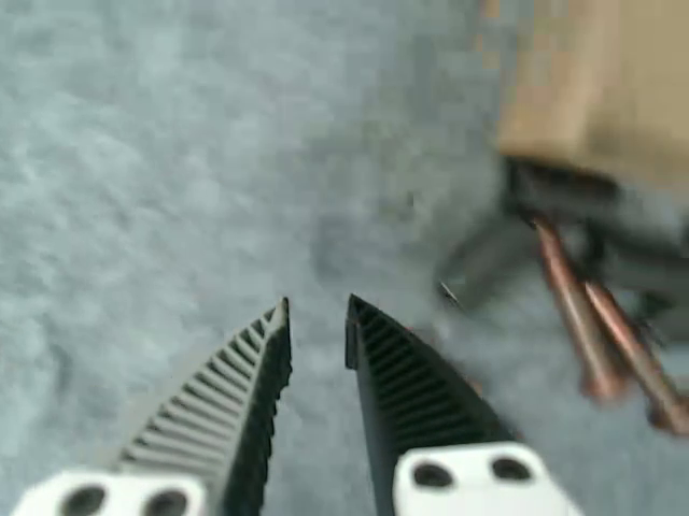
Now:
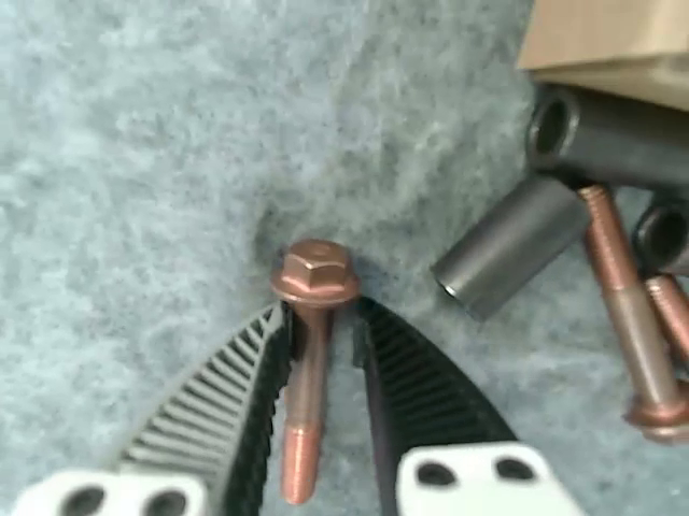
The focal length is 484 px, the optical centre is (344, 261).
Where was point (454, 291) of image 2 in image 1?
[449, 289]
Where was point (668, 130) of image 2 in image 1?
[585, 184]
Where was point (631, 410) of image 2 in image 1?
[581, 384]
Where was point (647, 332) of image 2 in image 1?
[586, 323]
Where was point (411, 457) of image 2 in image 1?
on the gripper
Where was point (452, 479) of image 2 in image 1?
on the gripper
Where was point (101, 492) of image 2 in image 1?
on the gripper
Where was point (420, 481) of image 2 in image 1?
on the gripper
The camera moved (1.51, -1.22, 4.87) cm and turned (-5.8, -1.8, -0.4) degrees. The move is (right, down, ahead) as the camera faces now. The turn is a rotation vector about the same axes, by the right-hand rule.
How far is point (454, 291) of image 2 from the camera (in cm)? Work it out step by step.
Match in image 1: (449, 289)
Lens distortion: small
With the camera's turn undone = (449, 289) rotated by (5.8, 1.8, 0.4) degrees = (465, 241)
Shift in y = 241 - 291 = -50 px
Pixels from centre = 241 - 261 = -20 px
Depth = (focal length * move down - pixels from centre * move ahead) / shift = (484 * (-1.22) - (-20) * 4.87) / (-50) = (-590.48 - (-97.4)) / (-50) = -493.08 / (-50) = 9.9 cm
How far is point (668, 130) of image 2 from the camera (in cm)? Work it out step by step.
Match in image 1: (585, 184)
Lens distortion: small
With the camera's turn undone = (585, 184) rotated by (5.8, 1.8, 0.4) degrees = (611, 133)
Shift in x = 611 - 668 = -57 px
Pixels from centre = 611 - 344 = 267 px
Depth = (focal length * move right - pixels from centre * move ahead) / shift = (484 * 1.51 - 267 * 4.87) / (-57) = (730.84 - 1300.29) / (-57) = -569.45 / (-57) = 10.0 cm
